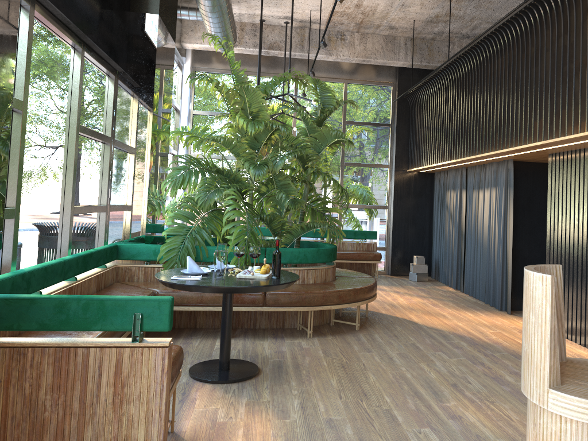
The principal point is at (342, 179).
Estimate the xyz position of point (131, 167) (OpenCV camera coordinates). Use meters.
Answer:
(-2.21, -0.13, 5.32)

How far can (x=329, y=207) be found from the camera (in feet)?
32.5

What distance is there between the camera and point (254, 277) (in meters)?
3.86

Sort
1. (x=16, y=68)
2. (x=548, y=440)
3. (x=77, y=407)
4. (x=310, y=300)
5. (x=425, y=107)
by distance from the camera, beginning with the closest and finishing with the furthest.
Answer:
1. (x=548, y=440)
2. (x=77, y=407)
3. (x=16, y=68)
4. (x=310, y=300)
5. (x=425, y=107)

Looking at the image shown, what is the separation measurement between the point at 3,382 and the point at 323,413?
5.88 feet

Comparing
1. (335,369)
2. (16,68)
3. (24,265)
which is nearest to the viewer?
(16,68)

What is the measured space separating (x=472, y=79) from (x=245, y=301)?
4355 millimetres

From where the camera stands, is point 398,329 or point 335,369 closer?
point 335,369

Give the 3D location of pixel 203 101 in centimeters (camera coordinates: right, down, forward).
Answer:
(-263, -147, 962)

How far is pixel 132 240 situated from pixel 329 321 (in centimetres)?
229

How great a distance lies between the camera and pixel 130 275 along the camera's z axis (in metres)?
5.18

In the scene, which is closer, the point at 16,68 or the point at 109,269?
the point at 16,68

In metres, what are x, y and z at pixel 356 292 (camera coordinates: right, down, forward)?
(0.14, 1.17, 5.31)

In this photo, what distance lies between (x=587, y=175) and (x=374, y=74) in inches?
219

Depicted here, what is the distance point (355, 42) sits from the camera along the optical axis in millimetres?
9210

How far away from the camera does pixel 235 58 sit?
9650 mm

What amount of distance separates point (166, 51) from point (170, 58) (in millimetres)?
294

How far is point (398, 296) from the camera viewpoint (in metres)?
7.59

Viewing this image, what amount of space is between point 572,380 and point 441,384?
7.00 feet

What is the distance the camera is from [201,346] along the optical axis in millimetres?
4615

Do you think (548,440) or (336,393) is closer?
(548,440)

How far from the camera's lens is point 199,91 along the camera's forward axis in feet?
31.6

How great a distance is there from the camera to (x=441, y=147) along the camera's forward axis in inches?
320
